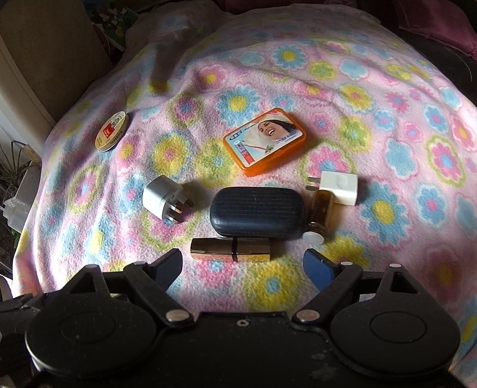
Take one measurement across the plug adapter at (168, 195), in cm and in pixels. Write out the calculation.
Real size ≈ 4.2 cm
Edge pixels: (153, 215), (178, 184)
Size in pixels = √((178 − 153)² + (215 − 184)²) = 40 px
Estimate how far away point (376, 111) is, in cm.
25.6
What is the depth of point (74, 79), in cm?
40.8
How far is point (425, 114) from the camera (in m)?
0.23
